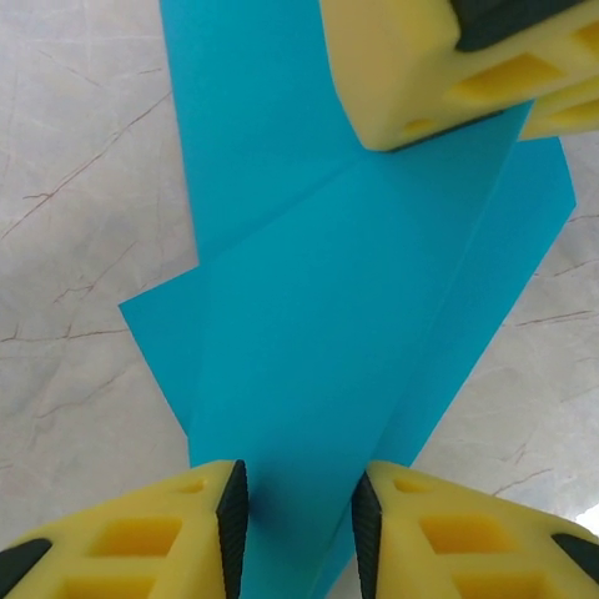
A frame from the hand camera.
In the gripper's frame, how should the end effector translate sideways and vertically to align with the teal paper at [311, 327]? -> 0.3 cm to the right / 2.3 cm up.
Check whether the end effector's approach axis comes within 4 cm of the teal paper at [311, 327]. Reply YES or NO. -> YES.
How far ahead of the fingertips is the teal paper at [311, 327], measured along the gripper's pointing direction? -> 2.0 cm.
